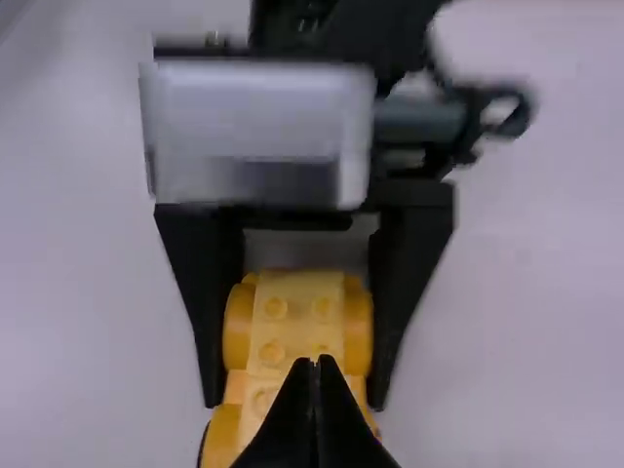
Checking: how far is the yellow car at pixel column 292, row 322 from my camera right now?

134mm

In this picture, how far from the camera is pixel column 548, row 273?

187mm

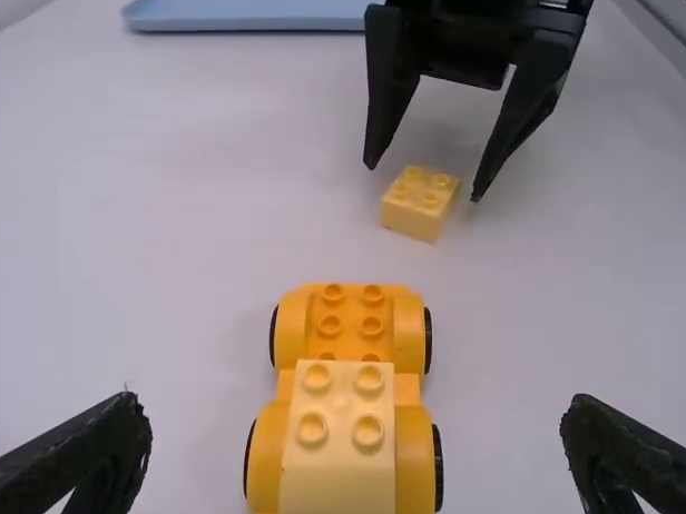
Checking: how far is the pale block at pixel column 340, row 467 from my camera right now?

120mm

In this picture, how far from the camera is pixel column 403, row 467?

123mm

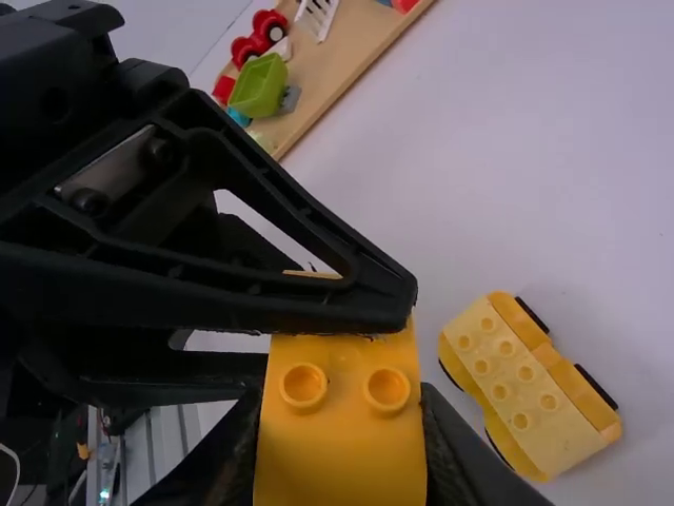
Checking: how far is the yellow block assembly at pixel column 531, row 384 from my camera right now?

199mm

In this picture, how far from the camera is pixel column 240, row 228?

139mm

